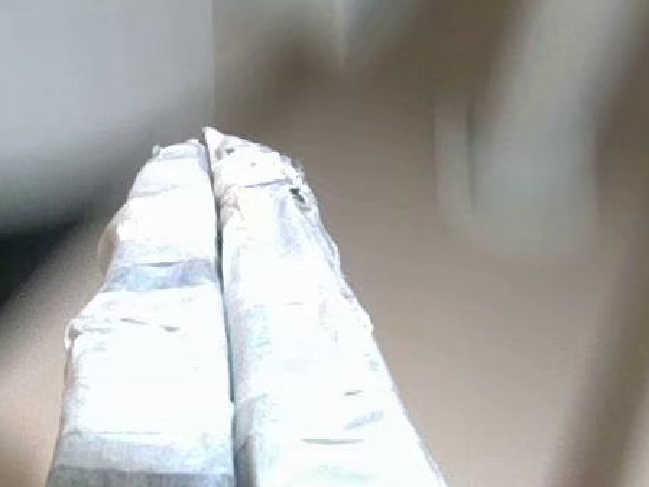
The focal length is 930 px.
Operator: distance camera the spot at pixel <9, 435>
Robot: That's 25.0 centimeters.
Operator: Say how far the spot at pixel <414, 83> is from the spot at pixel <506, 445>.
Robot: My estimate is 15.1 centimeters.
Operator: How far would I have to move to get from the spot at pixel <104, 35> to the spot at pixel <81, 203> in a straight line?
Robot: Best guess: 6.1 centimeters.
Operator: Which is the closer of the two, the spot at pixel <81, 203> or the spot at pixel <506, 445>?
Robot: Should be the spot at pixel <506, 445>.
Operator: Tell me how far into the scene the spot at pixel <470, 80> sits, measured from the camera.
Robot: It's about 36.5 centimeters away.
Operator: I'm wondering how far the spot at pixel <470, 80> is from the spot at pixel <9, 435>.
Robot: Somewhere around 21.6 centimeters.
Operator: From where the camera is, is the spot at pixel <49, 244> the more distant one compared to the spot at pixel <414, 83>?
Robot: no
